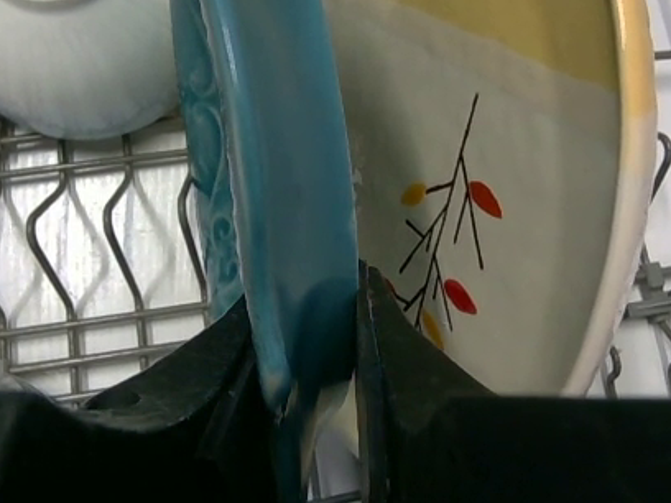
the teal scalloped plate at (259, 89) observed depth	9.3 centimeters
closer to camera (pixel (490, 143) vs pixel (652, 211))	Pixel (490, 143)
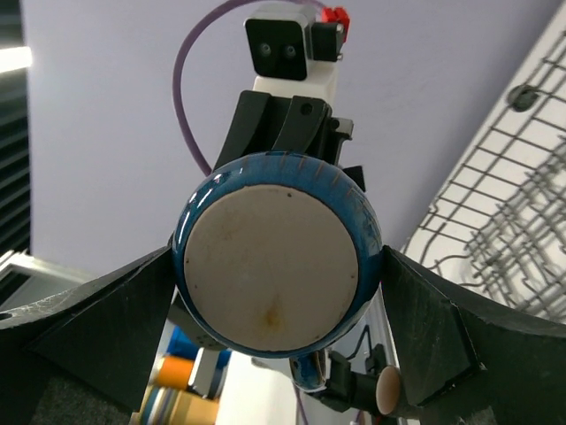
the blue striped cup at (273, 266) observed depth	12.4 centimeters
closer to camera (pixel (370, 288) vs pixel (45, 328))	Pixel (45, 328)
